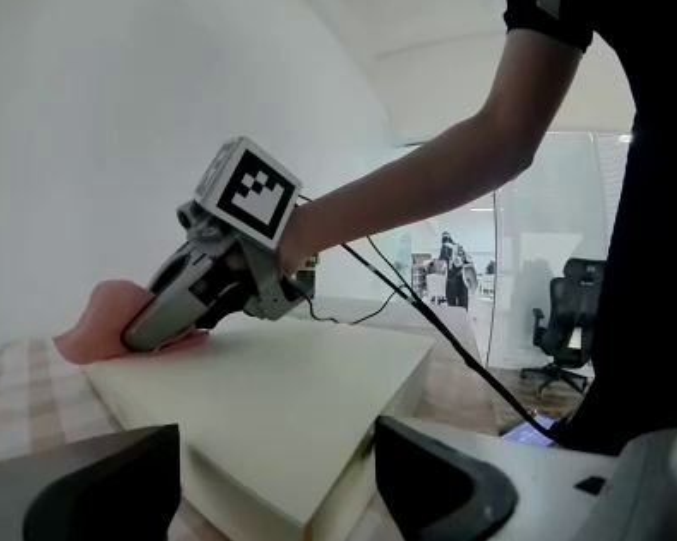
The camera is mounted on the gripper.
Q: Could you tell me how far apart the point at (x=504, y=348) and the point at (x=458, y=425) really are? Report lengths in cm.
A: about 314.9 centimetres
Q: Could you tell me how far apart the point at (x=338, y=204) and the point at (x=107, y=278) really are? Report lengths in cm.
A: about 50.9 centimetres
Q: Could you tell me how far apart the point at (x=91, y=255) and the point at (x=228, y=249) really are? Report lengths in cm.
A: about 44.6 centimetres
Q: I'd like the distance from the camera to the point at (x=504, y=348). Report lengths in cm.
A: about 270.0 centimetres
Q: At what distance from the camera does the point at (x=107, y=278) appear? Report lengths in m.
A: about 0.407 metres
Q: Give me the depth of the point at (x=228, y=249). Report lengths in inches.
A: about 7.6 inches
